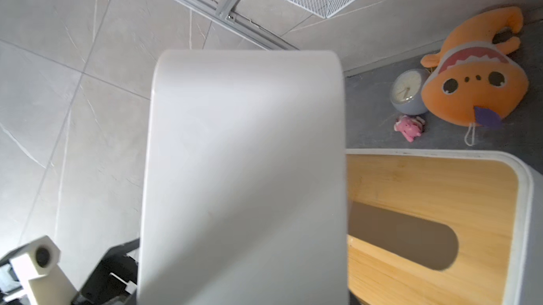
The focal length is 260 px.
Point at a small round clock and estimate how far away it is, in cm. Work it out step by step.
Position in the image: (409, 84)
Edges: (408, 114), (409, 70)
Size in pixels = sqrt((409 - 408)^2 + (114 - 70)^2) = 44 px
Actual size: about 8.7 cm
Depth = focal length * actual size / size in pixels = 260 * 8.7 / 44 = 51.4 cm
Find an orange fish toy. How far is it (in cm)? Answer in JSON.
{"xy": [474, 88], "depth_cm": 38.5}
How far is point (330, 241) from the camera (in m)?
0.07
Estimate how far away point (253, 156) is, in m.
0.07
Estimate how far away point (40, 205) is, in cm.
60.7
